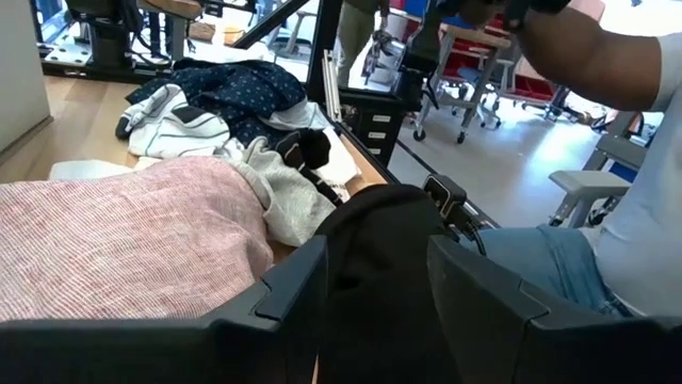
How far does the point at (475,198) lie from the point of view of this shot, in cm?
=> 243.5 cm, roughly.
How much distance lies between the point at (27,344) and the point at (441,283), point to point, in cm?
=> Just about 8.0 cm.
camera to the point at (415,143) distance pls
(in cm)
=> The camera is 310.0 cm from the point at (415,143).
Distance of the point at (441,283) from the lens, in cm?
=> That's 9.0 cm.
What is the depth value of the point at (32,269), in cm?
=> I'd estimate 12.9 cm.
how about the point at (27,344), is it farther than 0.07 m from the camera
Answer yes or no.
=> No.
